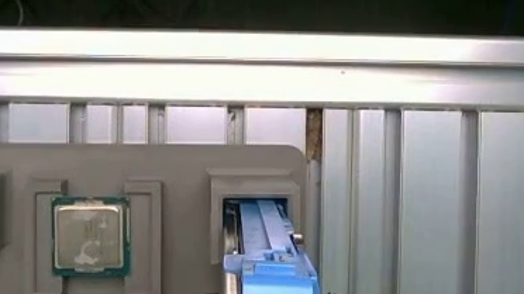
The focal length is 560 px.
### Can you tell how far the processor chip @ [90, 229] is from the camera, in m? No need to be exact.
The processor chip @ [90, 229] sits about 0.26 m away.

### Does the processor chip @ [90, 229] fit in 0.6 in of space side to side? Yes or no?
no

